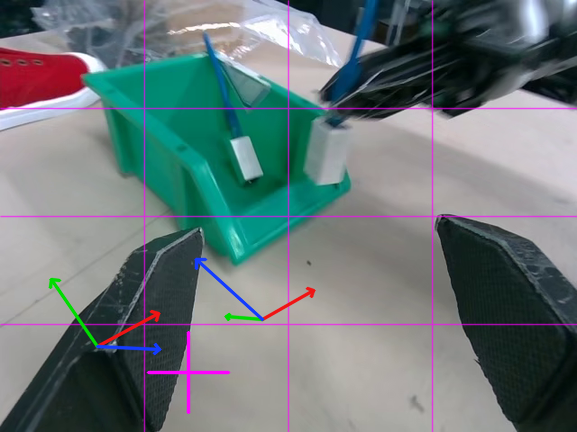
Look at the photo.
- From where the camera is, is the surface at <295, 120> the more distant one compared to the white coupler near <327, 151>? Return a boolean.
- true
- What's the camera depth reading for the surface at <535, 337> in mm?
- 63 millimeters
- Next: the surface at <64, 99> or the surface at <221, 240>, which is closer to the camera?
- the surface at <221, 240>
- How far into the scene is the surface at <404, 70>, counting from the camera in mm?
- 185 millimeters
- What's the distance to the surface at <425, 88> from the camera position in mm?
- 195 millimeters
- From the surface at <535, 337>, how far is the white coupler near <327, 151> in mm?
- 176 millimeters
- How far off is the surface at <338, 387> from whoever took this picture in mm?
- 188 millimeters
